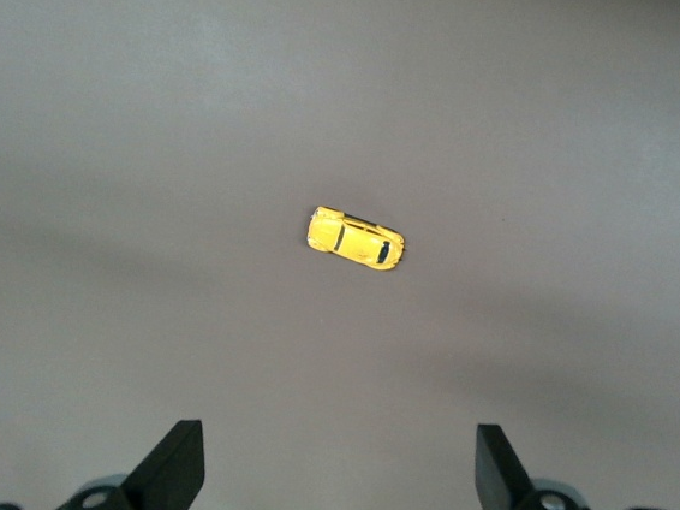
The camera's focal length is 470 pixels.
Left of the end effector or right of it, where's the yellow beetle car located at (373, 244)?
right
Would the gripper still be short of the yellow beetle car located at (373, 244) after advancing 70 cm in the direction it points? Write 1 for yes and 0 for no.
0
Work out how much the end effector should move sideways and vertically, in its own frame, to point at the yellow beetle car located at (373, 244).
right by 1.3 cm; up by 4.1 cm
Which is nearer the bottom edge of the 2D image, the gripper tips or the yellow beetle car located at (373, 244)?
the gripper tips
